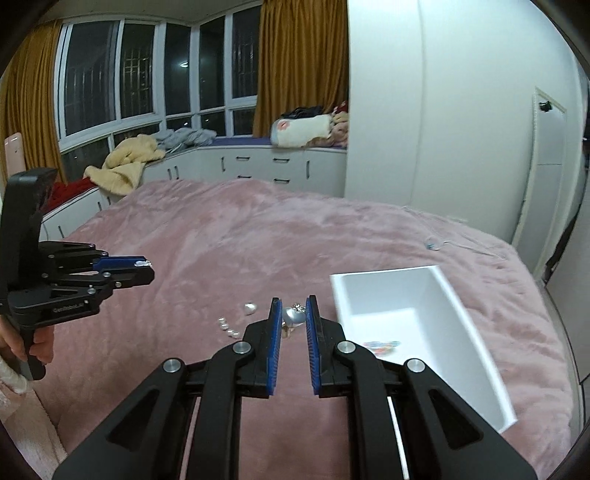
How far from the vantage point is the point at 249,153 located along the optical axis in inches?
67.68

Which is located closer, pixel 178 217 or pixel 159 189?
pixel 178 217

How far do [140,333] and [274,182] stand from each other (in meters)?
1.61

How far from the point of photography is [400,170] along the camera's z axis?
1.09 m

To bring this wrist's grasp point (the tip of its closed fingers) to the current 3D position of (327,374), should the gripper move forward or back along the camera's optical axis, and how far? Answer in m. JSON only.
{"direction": "back", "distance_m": 0.064}

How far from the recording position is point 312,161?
155.7 centimetres

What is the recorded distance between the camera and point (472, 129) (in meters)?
0.82

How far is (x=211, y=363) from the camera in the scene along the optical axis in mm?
65

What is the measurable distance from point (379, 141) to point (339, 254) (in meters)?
0.86

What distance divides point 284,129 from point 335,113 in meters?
0.41

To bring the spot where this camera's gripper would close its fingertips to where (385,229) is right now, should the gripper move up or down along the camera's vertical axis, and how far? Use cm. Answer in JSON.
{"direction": "up", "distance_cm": 8.1}

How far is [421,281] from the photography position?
0.34m

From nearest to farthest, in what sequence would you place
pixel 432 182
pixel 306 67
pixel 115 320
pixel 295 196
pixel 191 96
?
pixel 115 320, pixel 295 196, pixel 432 182, pixel 306 67, pixel 191 96

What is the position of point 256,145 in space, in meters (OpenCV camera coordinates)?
(-0.310, -0.804, 1.681)

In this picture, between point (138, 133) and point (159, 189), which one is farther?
point (138, 133)

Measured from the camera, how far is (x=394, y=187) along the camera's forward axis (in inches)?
45.39

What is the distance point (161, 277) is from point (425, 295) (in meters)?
0.50

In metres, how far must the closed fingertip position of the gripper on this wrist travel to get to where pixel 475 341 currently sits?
0.25

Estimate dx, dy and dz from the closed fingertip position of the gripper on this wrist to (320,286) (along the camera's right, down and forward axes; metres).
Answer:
(0.049, 0.043, 0.302)

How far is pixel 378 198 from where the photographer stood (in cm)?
122.1

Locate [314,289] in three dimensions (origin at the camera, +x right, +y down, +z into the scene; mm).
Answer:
(37, 83, 424)

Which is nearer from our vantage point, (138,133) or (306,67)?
(306,67)

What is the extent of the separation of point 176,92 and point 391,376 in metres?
3.02

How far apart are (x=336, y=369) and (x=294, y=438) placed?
24.1 cm

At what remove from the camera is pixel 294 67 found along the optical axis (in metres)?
1.61

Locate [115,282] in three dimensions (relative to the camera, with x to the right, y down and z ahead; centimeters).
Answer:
(-14.9, 3.0, 14.2)

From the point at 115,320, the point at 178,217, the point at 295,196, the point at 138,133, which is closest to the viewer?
the point at 115,320
